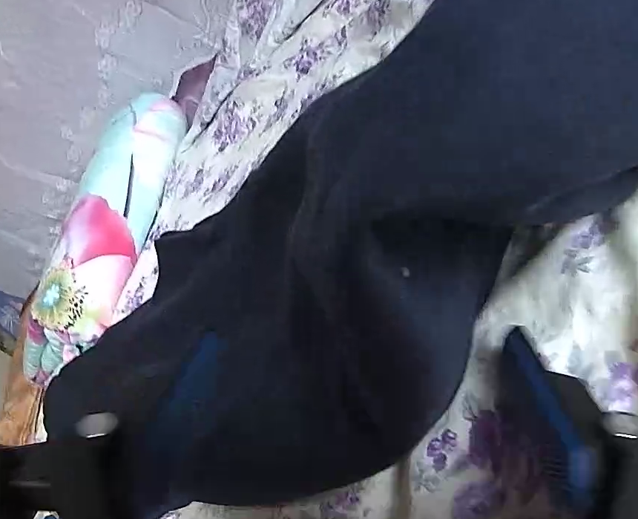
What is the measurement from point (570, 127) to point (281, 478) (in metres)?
0.139

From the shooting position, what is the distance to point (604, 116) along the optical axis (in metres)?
0.077

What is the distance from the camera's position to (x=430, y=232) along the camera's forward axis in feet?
0.359

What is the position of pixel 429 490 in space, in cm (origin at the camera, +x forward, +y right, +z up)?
(12.1, 3.1, -6.9)

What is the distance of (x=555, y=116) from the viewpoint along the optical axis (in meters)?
0.081

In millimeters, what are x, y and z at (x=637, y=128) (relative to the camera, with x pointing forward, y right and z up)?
(76, 67, 26)

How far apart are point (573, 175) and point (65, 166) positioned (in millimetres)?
950

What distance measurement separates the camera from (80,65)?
64.9cm

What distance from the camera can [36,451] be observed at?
7.1 centimetres

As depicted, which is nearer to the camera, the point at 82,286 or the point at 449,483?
the point at 449,483

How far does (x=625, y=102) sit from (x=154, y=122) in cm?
68.6

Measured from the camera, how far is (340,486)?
0.140m

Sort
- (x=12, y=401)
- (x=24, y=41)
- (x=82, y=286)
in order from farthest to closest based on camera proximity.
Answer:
(x=12, y=401) > (x=24, y=41) > (x=82, y=286)

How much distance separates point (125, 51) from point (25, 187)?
0.440 m

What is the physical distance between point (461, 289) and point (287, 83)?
1.255 ft

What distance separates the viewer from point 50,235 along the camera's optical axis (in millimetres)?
977

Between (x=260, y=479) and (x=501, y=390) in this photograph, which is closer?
(x=501, y=390)

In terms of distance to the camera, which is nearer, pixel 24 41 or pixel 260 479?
pixel 260 479

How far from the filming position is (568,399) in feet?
0.260

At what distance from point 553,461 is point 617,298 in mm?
51

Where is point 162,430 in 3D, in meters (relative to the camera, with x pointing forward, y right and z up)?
(0.084, -0.032, -0.035)

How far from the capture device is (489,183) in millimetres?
92

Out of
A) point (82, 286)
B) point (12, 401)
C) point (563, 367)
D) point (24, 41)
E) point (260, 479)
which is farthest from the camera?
point (12, 401)
